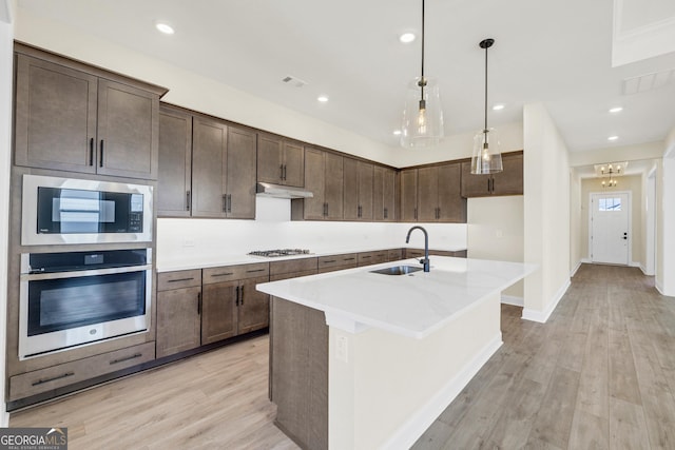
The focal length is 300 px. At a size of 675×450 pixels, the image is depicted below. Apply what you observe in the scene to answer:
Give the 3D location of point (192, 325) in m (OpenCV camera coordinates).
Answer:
(-1.38, 0.96, 2.85)

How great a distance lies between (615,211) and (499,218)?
7.20 metres

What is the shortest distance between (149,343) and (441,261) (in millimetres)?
2776

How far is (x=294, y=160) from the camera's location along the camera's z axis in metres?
4.13

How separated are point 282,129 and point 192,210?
69.2 inches

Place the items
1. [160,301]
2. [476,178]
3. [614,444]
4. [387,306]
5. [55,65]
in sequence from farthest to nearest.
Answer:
1. [476,178]
2. [160,301]
3. [55,65]
4. [614,444]
5. [387,306]

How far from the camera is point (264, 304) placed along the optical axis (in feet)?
11.1

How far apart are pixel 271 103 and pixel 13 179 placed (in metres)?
2.77

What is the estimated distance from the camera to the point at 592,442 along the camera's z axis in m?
1.82

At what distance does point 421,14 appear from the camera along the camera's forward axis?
227 centimetres

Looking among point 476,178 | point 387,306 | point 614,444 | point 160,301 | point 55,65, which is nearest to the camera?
point 387,306

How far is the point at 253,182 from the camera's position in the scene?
3.64 m

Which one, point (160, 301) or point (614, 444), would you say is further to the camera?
point (160, 301)

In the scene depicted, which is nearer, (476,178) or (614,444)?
(614,444)

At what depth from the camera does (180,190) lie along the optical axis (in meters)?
3.05

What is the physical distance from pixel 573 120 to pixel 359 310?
16.8 ft

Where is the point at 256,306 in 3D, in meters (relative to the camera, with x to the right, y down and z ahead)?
(-0.90, 0.90, 3.31)

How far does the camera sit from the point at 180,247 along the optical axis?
3281mm

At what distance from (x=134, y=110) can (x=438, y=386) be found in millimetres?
3246

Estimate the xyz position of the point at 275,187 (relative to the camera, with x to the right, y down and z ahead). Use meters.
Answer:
(-0.77, -0.47, 3.72)

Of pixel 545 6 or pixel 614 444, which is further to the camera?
pixel 545 6

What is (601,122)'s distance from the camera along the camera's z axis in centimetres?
461

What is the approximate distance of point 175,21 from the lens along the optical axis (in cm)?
244
